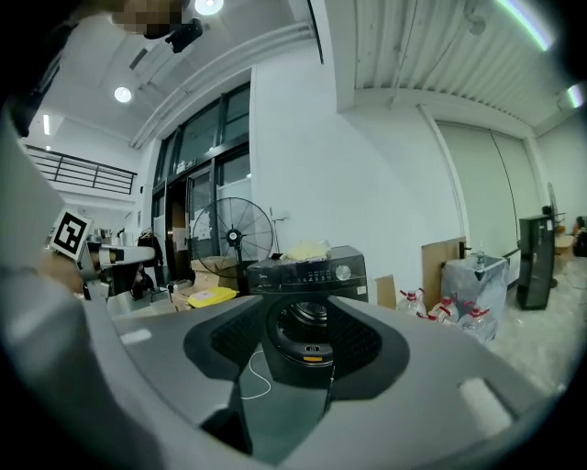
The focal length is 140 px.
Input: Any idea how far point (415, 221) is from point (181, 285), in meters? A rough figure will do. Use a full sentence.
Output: The segment joining point (415, 221) and point (181, 285) has a length of 2.68 meters.
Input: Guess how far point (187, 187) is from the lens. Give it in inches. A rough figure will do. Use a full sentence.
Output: In this image, the depth of point (187, 187) is roughly 85 inches.
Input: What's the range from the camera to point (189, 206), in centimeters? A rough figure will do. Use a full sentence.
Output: From the lens, point (189, 206) is about 218 centimeters away.
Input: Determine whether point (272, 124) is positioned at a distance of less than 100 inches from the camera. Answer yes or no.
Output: yes
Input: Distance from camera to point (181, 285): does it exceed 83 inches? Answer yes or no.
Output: no
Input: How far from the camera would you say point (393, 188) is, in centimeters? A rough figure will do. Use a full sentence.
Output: The camera sees point (393, 188) at a depth of 114 centimeters.
